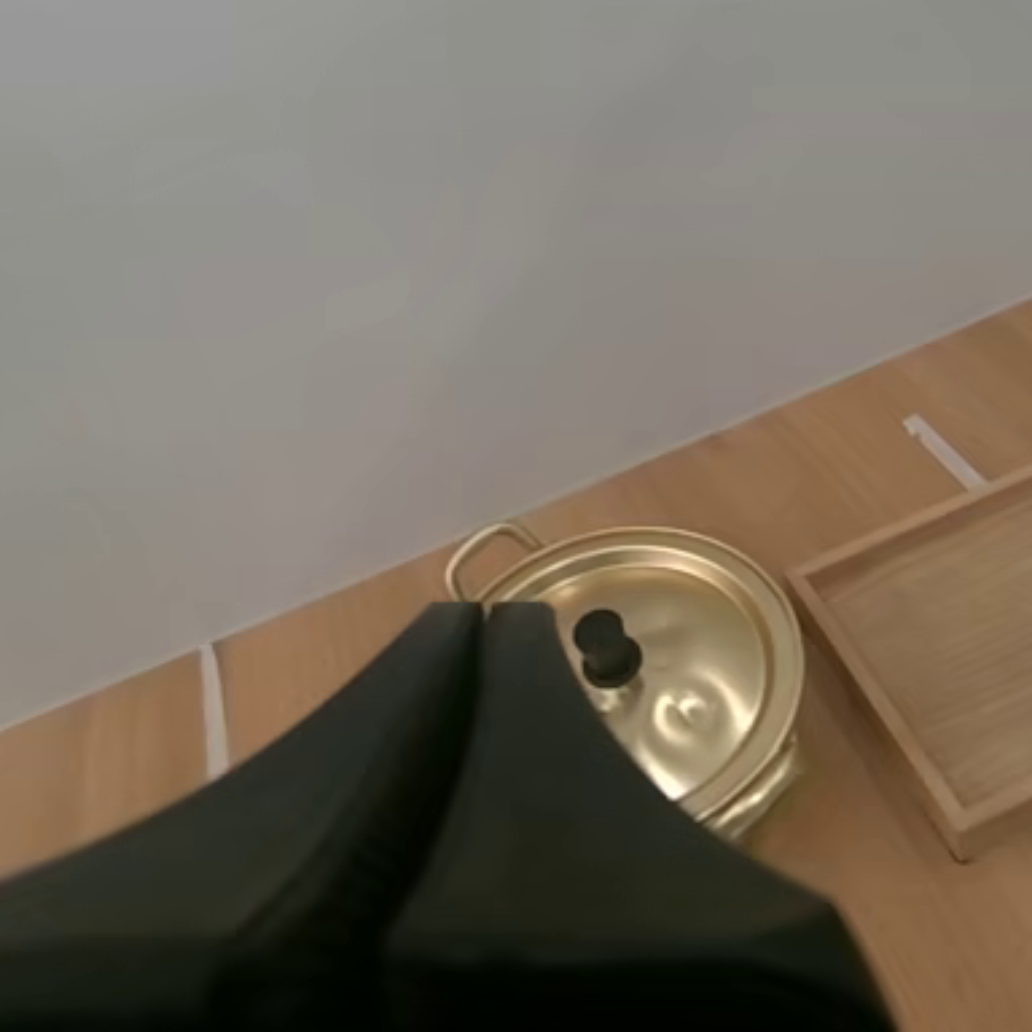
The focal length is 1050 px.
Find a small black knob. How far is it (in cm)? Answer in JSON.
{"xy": [608, 649], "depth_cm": 44.1}
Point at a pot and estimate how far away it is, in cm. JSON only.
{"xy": [678, 630], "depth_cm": 47.2}
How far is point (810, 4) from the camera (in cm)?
53.9
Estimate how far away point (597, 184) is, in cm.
55.5
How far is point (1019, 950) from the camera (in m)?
0.40
